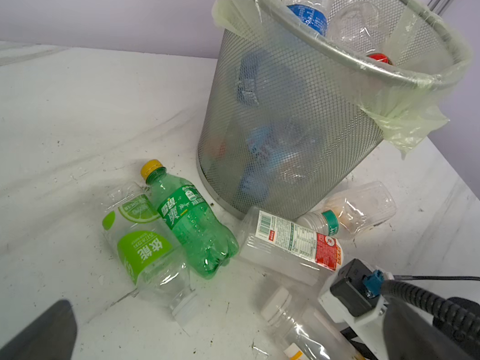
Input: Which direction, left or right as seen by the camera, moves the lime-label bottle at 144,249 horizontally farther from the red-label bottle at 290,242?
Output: left
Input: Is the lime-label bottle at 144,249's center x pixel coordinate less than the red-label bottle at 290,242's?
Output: yes
